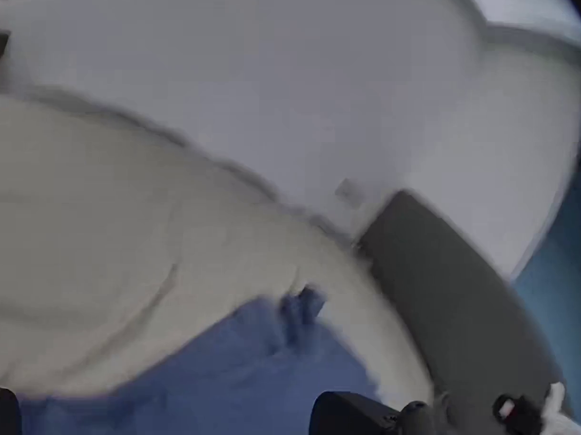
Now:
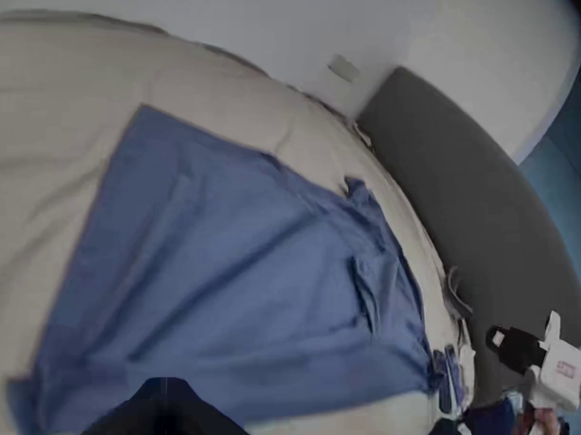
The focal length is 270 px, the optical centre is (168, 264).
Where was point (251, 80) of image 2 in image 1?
[264, 207]
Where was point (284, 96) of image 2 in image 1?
[293, 224]
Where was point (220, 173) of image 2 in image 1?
[228, 337]
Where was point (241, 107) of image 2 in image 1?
[253, 246]
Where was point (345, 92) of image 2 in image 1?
[349, 215]
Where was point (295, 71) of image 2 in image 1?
[304, 194]
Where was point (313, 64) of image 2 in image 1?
[322, 188]
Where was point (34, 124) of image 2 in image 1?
[56, 260]
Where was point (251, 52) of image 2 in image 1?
[266, 173]
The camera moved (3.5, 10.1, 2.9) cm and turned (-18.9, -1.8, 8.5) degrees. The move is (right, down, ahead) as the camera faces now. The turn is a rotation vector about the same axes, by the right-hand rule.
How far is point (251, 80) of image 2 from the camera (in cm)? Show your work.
In image 1: (264, 207)
Lens distortion: too large to triangulate
Estimated depth ≈ 84.9 cm
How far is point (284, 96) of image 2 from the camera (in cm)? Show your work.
In image 1: (293, 224)
Lens distortion: too large to triangulate
Estimated depth ≈ 88.8 cm
